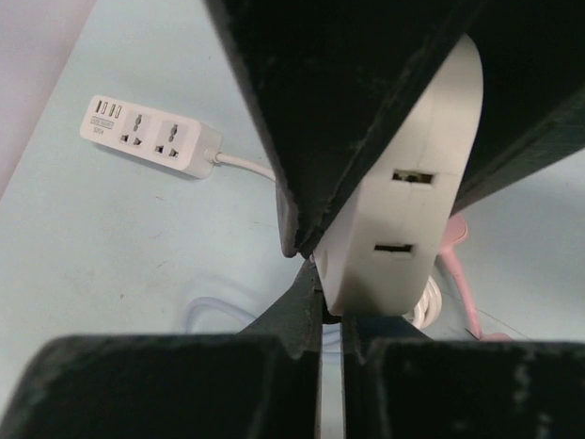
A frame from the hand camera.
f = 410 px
### If you had to point to where the plug is, would you point left or right of centre?
Right.

### If this photo were flipped left-to-right, on which side would the plug appear, right or left?
Left.

### Compared with the plug, does the white power strip have more room between it and the photo's top edge?
No.

